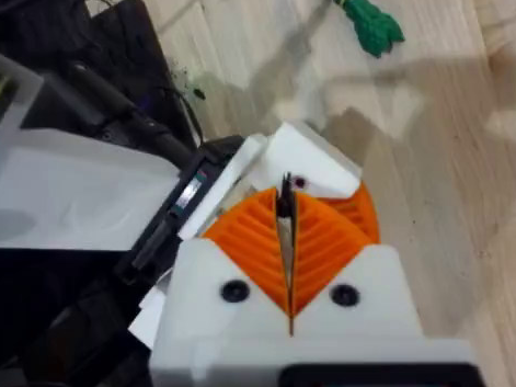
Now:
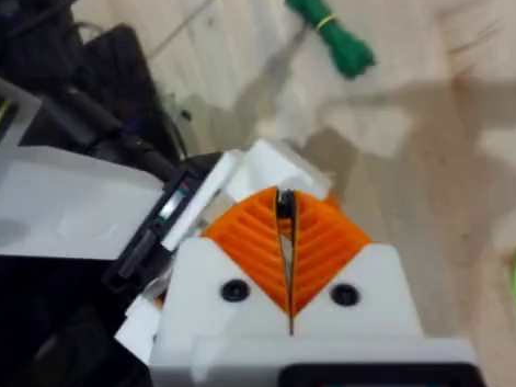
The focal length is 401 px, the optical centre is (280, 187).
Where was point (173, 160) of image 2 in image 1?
[189, 144]
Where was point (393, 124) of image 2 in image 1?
[421, 105]
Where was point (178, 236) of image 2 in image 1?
[195, 226]
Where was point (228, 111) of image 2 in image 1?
[244, 89]
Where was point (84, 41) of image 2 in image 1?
[92, 14]
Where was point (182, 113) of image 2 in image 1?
[195, 92]
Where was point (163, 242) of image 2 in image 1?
[180, 233]
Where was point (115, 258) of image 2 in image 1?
[128, 249]
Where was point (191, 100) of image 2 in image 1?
[204, 78]
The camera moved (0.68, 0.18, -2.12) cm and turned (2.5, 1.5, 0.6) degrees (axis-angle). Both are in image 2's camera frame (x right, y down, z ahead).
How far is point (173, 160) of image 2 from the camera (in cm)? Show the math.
Match in image 1: (189, 144)
Lens distortion: small
With the camera's turn undone = (189, 144) rotated by (-2.5, -1.5, -0.6) degrees = (178, 162)
Parallax in x = 178 - 173 = 5 px, too small to triangulate
Depth by eye ~ 44.2 cm
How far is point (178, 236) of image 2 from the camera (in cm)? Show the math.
Match in image 1: (195, 226)
Lens distortion: small
With the camera's turn undone = (195, 226) rotated by (-2.5, -1.5, -0.6) degrees = (184, 245)
Parallax in y = 245 - 236 = 9 px, too small to triangulate
Depth by eye ~ 23.7 cm
